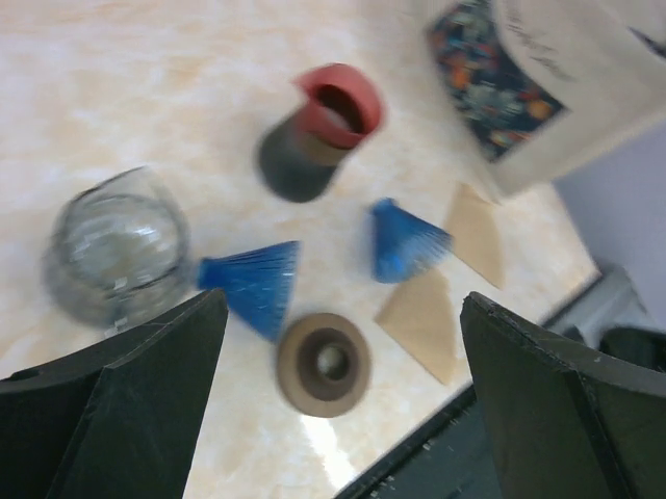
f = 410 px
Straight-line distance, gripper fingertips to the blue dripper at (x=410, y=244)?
About 29.9 cm
